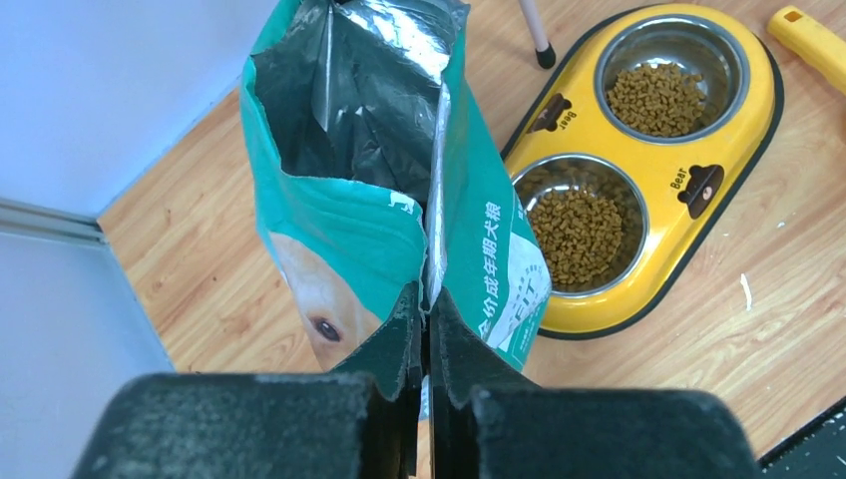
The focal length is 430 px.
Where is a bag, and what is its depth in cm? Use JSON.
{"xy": [374, 155], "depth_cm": 19.5}
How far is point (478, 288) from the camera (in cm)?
17.0
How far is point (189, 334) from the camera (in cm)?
54.6
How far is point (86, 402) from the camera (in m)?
0.463
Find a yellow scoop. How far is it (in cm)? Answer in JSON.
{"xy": [800, 32], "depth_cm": 40.0}
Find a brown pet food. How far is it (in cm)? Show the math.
Position in the image: (574, 219)
Endpoints: (565, 192), (596, 275)
Size in the image = √((596 - 565)² + (275 - 192)²) = 89 px
Real size ≈ 8.8 cm
Depth = focal length × real size / size in the image = 430 × 8.8 / 89 = 42.5 cm
